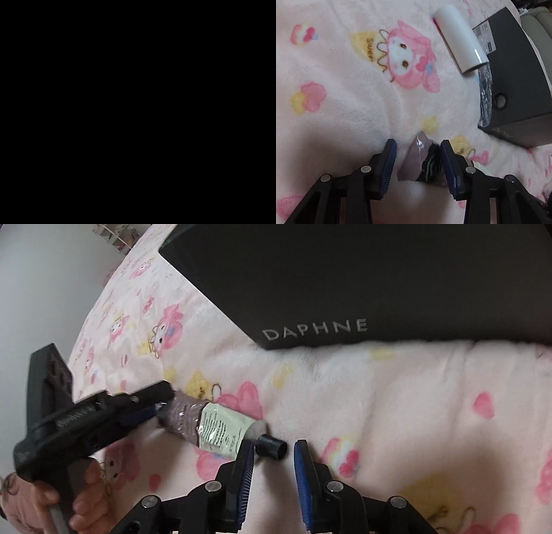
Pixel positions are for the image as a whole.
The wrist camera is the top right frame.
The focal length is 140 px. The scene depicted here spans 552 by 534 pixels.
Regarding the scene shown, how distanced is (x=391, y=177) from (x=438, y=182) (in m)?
0.04

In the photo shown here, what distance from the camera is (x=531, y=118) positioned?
12.1 centimetres

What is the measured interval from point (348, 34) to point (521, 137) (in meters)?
0.30

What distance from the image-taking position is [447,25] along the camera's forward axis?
150 millimetres

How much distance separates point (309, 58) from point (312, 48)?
0.01 metres

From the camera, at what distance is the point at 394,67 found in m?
0.11

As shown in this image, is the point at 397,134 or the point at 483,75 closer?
the point at 397,134

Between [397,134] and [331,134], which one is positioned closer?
[331,134]

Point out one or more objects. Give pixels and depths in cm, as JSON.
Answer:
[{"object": "white cylinder", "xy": [461, 40], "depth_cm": 15.0}, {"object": "black box", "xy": [521, 78], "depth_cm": 14.0}]

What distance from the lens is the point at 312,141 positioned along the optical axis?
0.07m

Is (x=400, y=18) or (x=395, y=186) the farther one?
(x=400, y=18)

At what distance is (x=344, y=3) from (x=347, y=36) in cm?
5.1

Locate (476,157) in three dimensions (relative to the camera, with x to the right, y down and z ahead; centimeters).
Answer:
(7.0, 5.3, 14.1)

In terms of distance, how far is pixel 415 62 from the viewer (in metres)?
0.13

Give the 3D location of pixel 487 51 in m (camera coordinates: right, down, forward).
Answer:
(0.131, -0.106, 0.204)

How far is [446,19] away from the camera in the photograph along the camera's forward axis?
148 millimetres

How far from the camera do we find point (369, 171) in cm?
7.3

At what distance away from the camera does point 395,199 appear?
0.287ft
